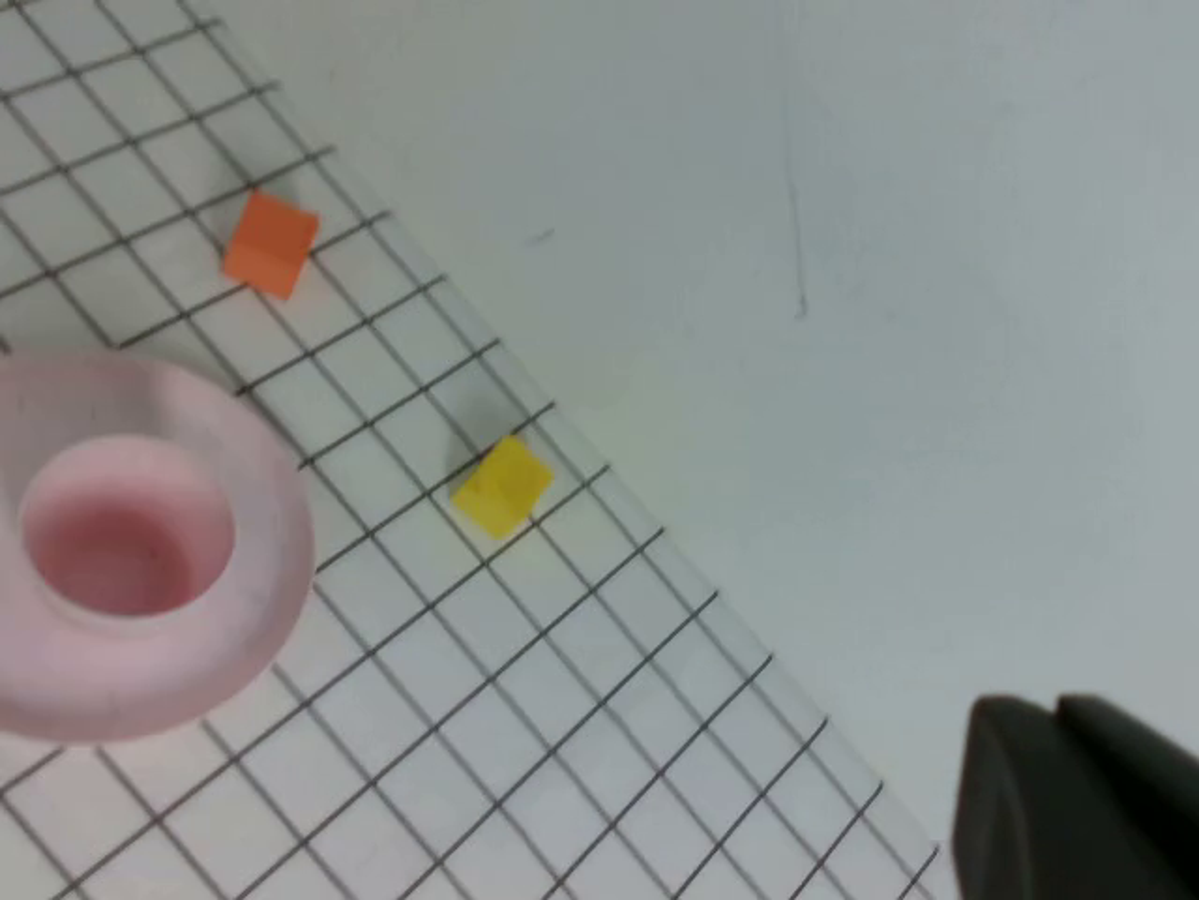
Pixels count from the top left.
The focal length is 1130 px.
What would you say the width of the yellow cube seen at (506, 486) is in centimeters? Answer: 4.9cm
